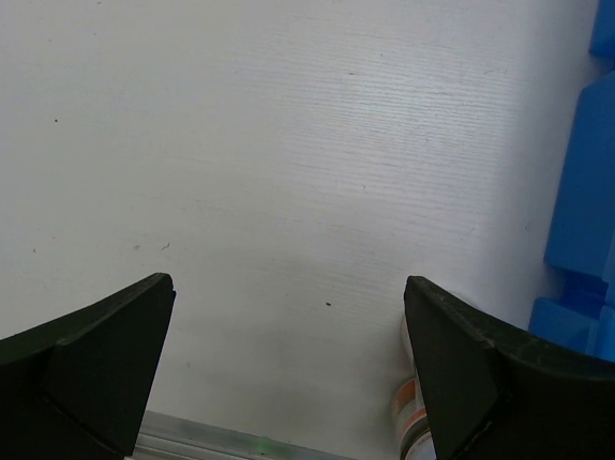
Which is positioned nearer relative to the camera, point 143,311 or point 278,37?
point 143,311

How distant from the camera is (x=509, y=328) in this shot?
0.094 meters

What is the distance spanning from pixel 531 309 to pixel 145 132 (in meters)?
0.328

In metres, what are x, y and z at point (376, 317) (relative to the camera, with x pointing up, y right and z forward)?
(-0.067, 0.053, 0.321)

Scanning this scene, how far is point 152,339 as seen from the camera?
132 millimetres

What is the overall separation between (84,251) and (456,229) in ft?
0.986

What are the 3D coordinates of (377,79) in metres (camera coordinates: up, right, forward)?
(0.113, 0.053, 0.317)

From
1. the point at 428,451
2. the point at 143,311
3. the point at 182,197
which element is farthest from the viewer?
the point at 182,197

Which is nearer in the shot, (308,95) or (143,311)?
(143,311)

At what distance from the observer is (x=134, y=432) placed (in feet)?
0.385

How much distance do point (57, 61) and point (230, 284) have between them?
0.235 m

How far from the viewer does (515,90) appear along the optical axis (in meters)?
0.306

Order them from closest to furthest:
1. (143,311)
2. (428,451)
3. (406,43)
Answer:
1. (143,311)
2. (428,451)
3. (406,43)

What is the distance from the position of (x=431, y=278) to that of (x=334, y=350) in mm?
92

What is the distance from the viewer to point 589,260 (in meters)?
0.243

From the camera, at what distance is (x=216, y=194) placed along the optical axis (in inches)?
13.10

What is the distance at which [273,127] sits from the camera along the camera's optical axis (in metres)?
0.326

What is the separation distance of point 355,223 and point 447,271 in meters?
0.077

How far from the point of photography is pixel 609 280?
207 mm

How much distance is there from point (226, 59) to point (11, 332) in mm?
298

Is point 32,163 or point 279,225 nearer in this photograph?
point 279,225

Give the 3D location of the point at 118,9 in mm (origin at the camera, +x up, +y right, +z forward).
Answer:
(179, -153, 338)

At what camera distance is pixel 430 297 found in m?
0.121
